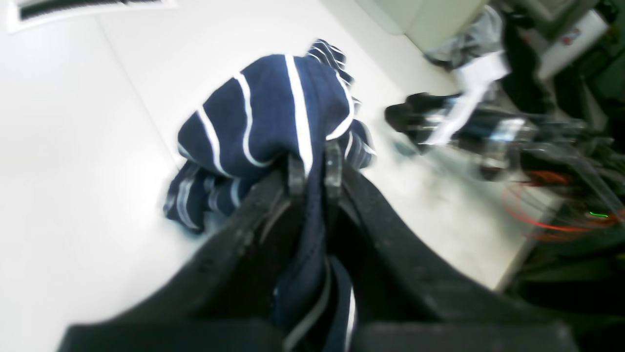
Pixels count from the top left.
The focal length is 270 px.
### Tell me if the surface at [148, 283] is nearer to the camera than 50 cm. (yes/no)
yes

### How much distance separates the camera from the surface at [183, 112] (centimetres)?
34

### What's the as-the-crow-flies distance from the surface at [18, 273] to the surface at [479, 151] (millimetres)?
490

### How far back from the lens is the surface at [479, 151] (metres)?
0.35

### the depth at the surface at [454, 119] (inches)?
13

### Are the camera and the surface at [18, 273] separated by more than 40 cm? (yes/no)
no

